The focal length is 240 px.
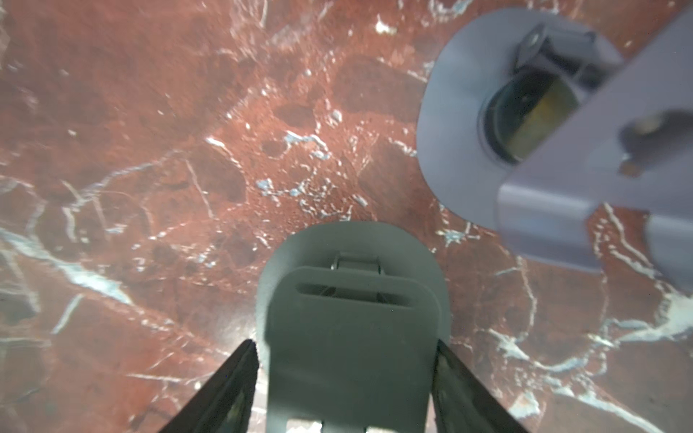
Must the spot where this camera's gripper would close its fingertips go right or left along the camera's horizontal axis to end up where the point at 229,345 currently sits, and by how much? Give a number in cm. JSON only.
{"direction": "left", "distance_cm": 4.9}

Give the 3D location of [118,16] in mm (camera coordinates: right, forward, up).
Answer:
(-94, 104, 78)

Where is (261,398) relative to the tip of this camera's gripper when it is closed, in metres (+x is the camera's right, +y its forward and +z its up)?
(-0.036, 0.013, -0.026)

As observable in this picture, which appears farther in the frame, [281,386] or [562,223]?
[281,386]

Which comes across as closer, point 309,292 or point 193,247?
point 309,292

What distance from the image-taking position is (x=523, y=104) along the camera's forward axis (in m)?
0.095

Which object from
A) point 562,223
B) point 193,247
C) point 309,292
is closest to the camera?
point 562,223

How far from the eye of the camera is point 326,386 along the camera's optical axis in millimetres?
86

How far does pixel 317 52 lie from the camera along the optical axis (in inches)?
3.98

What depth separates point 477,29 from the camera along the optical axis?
0.098 m

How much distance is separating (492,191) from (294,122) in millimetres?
86

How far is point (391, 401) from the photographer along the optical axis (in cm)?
8.6

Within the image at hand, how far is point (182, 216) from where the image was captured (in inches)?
4.18

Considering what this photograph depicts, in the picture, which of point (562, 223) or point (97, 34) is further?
point (97, 34)

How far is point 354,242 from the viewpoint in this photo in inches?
4.03

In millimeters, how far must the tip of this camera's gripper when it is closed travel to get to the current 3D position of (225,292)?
55

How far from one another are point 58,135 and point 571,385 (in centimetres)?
24.3

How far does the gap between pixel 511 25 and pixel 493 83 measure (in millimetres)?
23

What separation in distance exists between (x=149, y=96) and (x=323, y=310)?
0.363 feet

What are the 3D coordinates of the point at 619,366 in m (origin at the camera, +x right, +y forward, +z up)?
(0.117, 0.102, -0.060)

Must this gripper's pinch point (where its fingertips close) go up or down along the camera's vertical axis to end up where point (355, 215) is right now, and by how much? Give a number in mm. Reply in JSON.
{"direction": "up", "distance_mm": 50}

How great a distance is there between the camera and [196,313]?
0.108 metres

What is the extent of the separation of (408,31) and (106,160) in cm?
13.9

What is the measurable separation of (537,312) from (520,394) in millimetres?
34

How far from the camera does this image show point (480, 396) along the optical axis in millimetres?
66

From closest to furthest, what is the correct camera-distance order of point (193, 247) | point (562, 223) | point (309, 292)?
point (562, 223) < point (309, 292) < point (193, 247)

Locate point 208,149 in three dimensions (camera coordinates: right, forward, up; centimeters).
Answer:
(-5.6, 10.4, 2.5)
